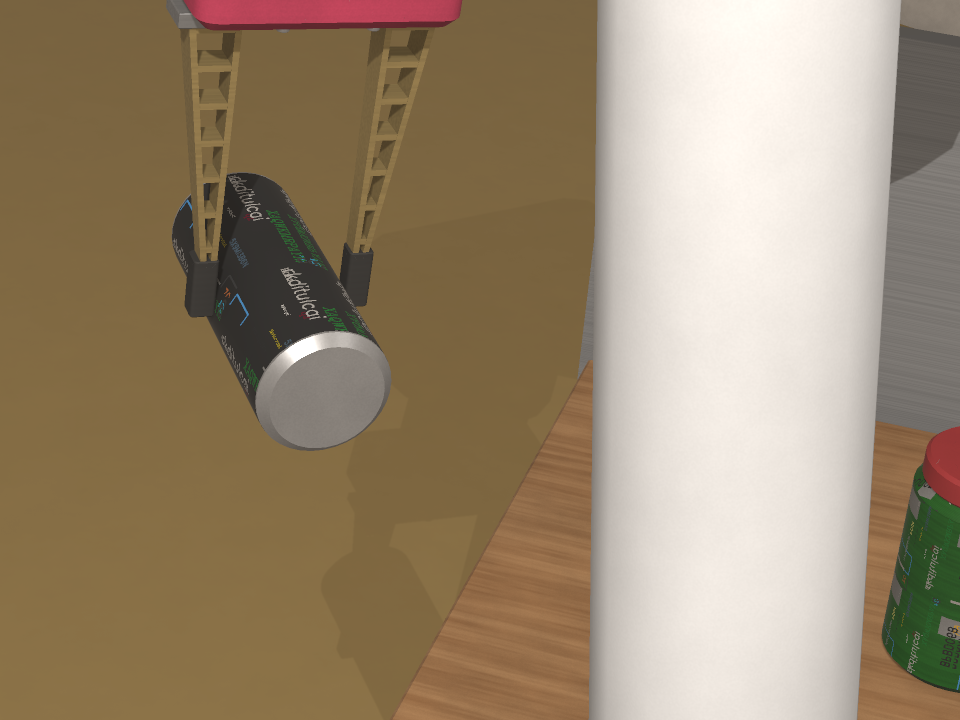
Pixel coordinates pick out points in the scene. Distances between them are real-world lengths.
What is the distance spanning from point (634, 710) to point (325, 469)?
6.441 feet

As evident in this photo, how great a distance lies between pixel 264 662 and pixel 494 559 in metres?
1.050

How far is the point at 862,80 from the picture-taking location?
1.851ft

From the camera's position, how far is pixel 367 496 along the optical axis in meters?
2.539

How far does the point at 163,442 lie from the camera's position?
2.607 meters

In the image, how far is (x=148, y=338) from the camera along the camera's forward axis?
2830 mm

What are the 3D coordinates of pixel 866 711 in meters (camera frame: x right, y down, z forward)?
(0.202, 0.184, 1.142)

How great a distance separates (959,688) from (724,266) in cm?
64.3

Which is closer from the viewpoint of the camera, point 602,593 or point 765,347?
point 765,347

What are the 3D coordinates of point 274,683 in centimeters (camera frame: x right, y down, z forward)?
(-20.8, 32.7, 221.4)

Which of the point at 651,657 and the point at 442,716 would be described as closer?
the point at 651,657

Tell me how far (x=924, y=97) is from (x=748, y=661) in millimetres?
789

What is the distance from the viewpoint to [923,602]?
1.146 m

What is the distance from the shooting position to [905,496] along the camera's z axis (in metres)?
1.337

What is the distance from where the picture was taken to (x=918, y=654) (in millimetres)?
1158

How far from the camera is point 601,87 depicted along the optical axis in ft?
1.941

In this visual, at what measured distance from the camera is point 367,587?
237.7 centimetres

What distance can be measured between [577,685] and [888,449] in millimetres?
341

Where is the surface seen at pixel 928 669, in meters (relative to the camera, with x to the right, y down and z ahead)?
(0.237, 0.164, 1.157)

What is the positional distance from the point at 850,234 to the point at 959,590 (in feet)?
1.938

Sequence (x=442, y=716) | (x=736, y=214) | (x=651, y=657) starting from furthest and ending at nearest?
1. (x=442, y=716)
2. (x=651, y=657)
3. (x=736, y=214)

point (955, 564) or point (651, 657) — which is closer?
point (651, 657)

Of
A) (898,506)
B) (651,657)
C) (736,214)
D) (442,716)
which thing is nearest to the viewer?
(736,214)
